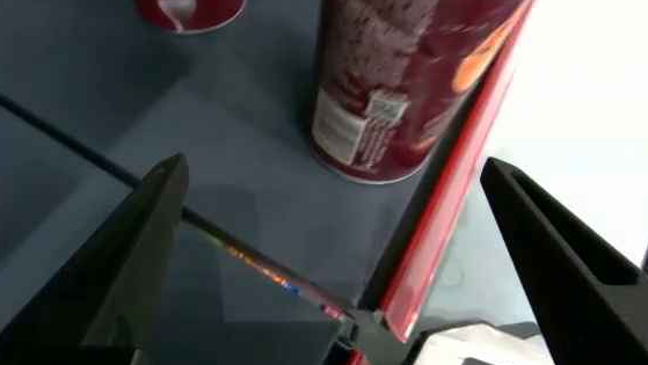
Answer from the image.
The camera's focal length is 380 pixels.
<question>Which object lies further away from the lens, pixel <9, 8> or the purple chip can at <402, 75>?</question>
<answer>It would be pixel <9, 8>.</answer>
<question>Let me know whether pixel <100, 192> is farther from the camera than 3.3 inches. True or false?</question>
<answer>True</answer>
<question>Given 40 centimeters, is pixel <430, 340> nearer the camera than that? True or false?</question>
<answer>False</answer>
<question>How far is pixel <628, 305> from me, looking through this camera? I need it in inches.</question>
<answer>Its depth is about 3.0 inches.</answer>
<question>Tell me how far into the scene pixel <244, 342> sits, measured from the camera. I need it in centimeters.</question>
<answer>14.9 centimeters or so.</answer>
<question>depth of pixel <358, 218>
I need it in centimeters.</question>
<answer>Approximately 17.8 centimeters.</answer>
